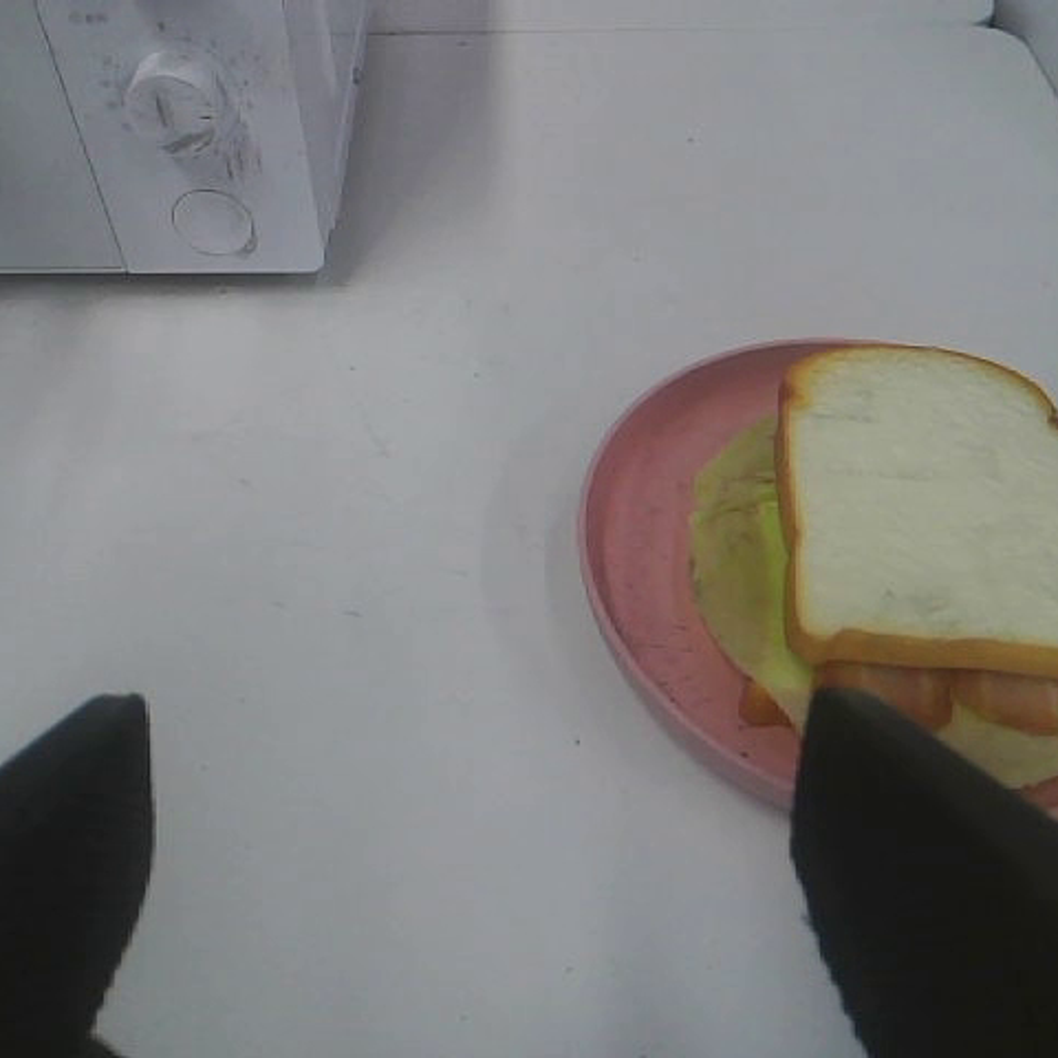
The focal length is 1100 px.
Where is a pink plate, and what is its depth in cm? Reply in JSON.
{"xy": [638, 501], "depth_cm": 44.2}
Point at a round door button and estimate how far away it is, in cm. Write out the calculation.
Position in the image: (212, 221)
Endpoints: (173, 222), (252, 222)
Apparent size = 252 - 173 = 79 px
Physical size: about 3.5 cm
Distance = focal length * physical size / apparent size = 1100 * 3.5 / 79 = 48.7 cm
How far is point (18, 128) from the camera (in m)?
0.46
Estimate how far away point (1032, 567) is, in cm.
36.2
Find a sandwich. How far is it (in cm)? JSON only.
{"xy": [898, 541], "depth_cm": 36.9}
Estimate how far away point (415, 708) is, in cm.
39.5
